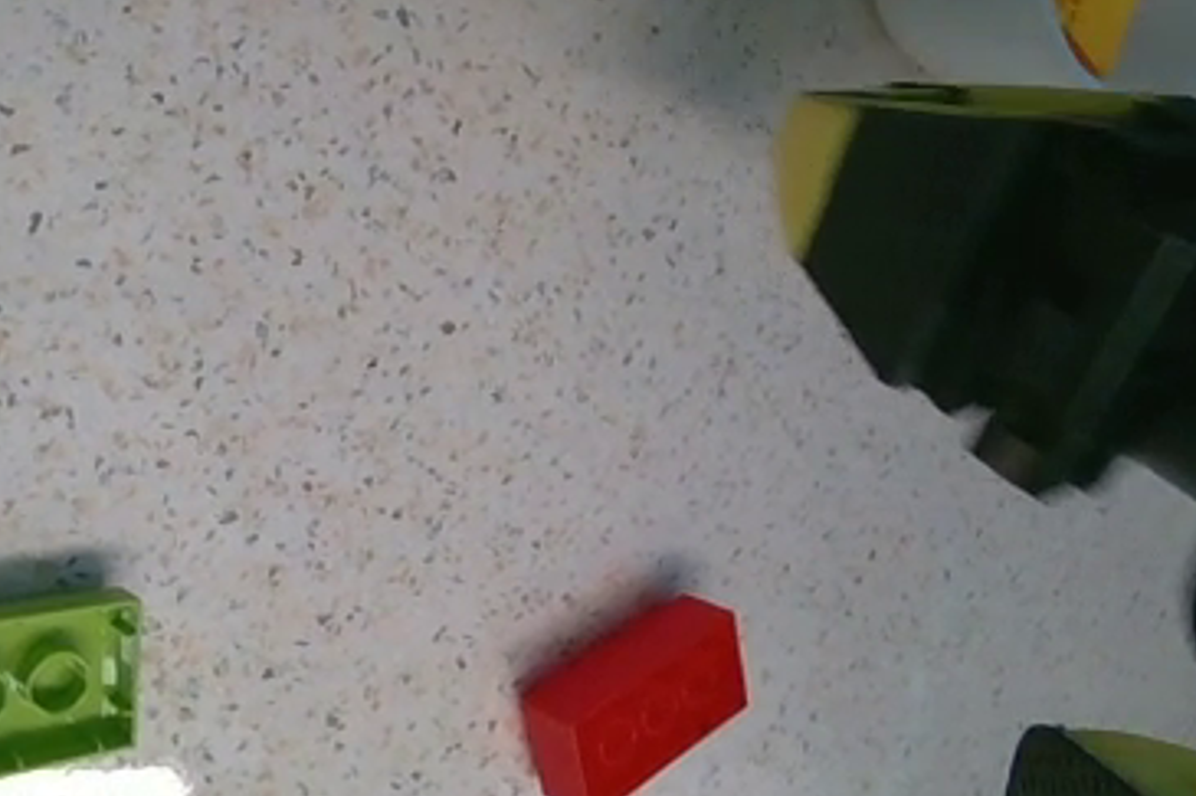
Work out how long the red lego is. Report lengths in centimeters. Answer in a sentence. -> I'd guess 6.8 cm.
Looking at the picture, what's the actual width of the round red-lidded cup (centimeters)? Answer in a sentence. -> I don't see the round red-lidded cup anywhere in the frame.
